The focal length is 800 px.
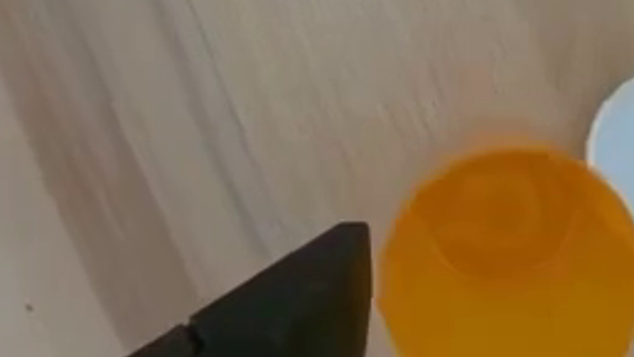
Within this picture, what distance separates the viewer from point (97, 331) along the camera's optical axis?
258mm

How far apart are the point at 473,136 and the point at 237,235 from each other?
88 millimetres

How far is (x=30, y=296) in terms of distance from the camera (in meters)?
0.260

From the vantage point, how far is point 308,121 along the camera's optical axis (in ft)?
0.630

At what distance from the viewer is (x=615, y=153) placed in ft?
0.582

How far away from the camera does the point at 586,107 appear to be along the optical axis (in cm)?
18.0

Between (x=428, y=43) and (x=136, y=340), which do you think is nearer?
(x=428, y=43)

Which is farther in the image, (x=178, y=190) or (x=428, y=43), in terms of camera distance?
(x=178, y=190)

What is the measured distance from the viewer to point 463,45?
183mm

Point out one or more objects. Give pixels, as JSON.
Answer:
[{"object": "orange bottle", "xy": [509, 276]}]

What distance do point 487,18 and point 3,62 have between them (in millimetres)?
146

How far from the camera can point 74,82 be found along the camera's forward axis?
9.76 inches

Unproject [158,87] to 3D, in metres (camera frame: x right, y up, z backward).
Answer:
(-0.044, 0.027, -0.243)

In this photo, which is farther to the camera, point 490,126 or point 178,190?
point 178,190

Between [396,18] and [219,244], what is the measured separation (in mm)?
96

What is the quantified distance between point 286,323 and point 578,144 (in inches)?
4.88

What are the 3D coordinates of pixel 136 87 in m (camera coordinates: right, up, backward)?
(-0.050, 0.027, -0.245)

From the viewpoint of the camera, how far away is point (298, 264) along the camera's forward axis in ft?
0.306
